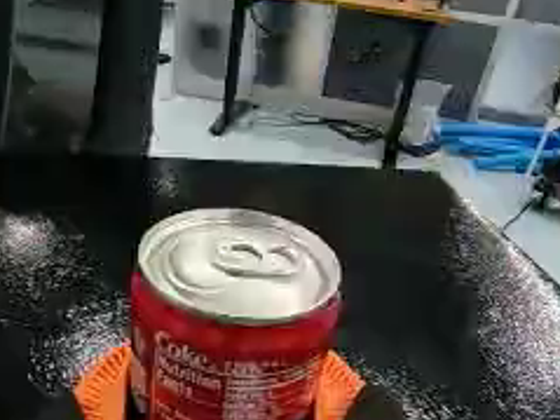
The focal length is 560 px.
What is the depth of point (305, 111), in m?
3.29
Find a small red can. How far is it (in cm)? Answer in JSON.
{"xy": [235, 299], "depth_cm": 13.3}
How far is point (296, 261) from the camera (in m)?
0.15
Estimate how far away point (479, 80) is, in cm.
295.8
